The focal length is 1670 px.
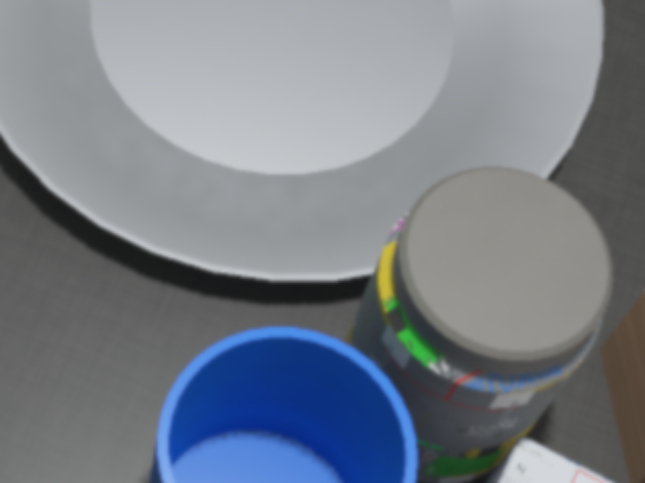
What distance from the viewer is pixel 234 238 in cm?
59.2

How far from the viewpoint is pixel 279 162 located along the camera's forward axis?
0.624 metres

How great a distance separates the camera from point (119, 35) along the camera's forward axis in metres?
0.639

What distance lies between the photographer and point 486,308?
1.604ft

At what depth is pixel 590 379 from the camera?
609 millimetres

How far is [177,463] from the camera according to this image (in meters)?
0.567
